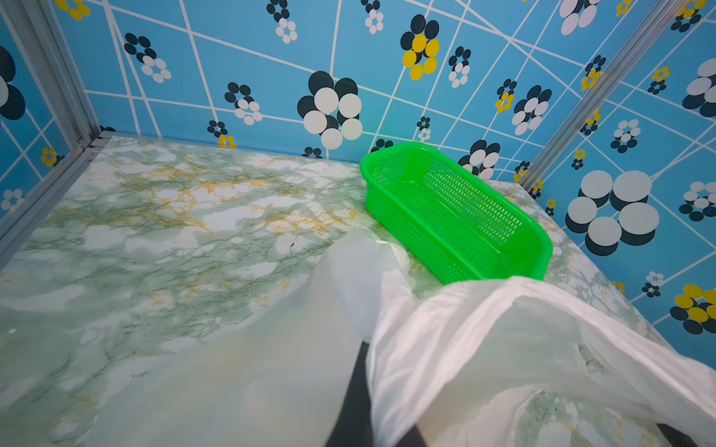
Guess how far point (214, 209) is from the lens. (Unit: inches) 16.8 inches.
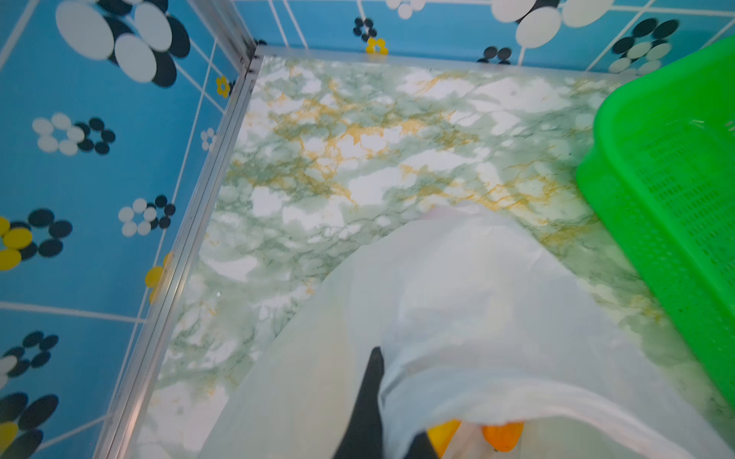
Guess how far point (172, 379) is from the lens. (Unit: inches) 11.5 inches.
